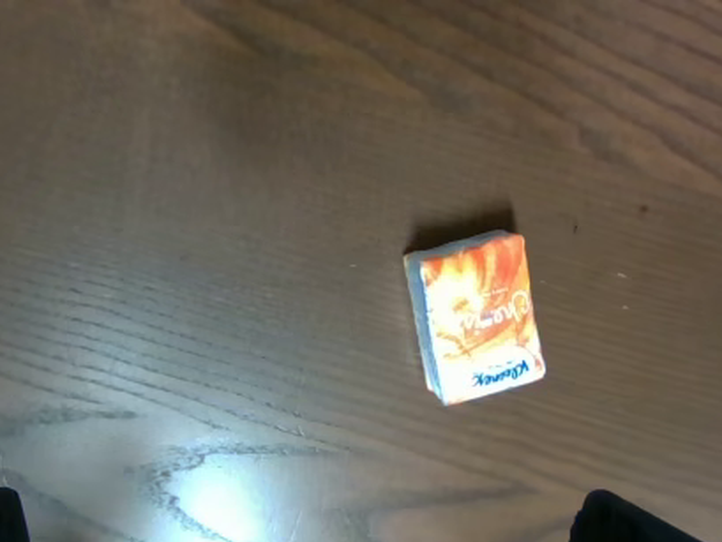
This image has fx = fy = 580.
So how far away from us is the orange box at column 466, row 276 in this picture? In millimetres, please. Number only.
261

How wide do my fingers need to spread to hold the orange box at column 466, row 276? In millimetres, please. Number only.
54

